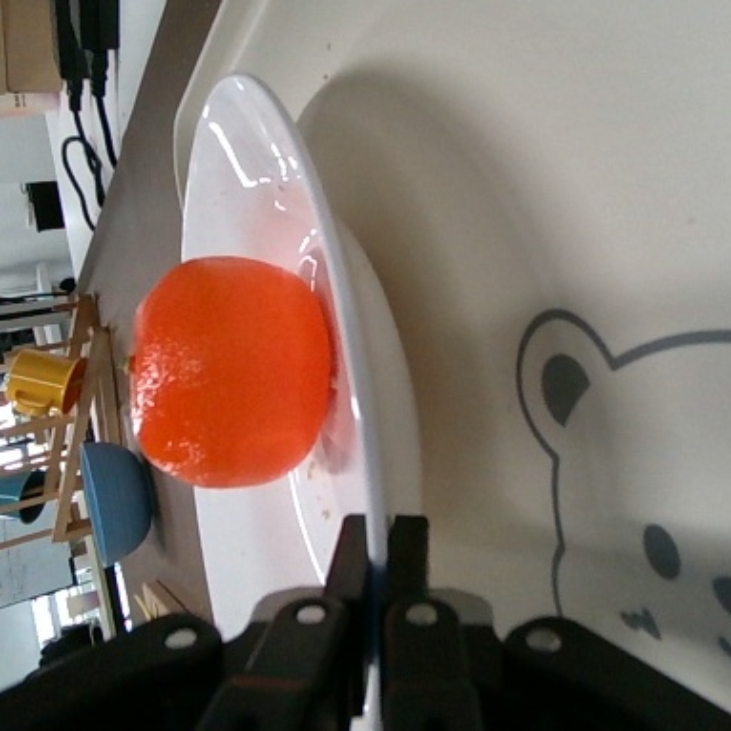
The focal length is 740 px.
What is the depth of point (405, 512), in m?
0.158
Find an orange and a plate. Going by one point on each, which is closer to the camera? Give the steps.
Orange: at (231, 357), depth ≈ 19.7 cm
Plate: at (252, 205), depth ≈ 24.1 cm
Compare the depths: 19.7 < 24.1
Closer to the camera: orange
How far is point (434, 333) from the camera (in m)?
0.210
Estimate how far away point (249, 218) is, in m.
0.246
